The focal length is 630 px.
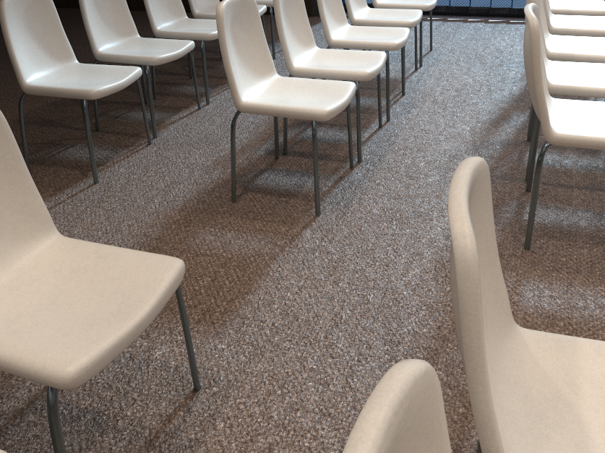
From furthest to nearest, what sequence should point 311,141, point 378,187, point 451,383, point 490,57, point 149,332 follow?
point 490,57, point 311,141, point 378,187, point 149,332, point 451,383

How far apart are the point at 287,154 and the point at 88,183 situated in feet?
3.35

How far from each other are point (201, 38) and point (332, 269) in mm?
2186

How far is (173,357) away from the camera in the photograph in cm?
207

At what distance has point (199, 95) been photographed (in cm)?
404

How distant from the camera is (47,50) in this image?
3275 millimetres

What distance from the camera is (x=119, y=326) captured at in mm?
1466

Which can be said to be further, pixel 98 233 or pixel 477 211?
pixel 98 233

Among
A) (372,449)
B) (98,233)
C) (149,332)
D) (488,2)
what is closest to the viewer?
(372,449)

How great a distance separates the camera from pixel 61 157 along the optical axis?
3478mm

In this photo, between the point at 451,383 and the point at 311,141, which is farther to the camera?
the point at 311,141

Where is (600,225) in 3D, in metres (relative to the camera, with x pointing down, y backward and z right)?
(-0.01, -2.65, 1.23)

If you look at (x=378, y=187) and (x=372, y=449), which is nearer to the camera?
(x=372, y=449)

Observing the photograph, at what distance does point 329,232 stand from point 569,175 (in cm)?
126

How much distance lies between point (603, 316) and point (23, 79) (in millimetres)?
2738

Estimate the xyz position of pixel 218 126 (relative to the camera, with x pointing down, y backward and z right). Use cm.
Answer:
(-60, -380, -51)

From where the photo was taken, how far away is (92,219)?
286 centimetres

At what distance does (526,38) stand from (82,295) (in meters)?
1.75

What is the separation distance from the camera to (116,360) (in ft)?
6.81

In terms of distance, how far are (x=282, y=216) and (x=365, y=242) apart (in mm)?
416

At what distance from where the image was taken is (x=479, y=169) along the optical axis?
3.71 feet

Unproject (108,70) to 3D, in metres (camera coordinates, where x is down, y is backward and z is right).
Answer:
(-0.82, -3.29, -1.04)

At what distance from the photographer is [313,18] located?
6503 millimetres
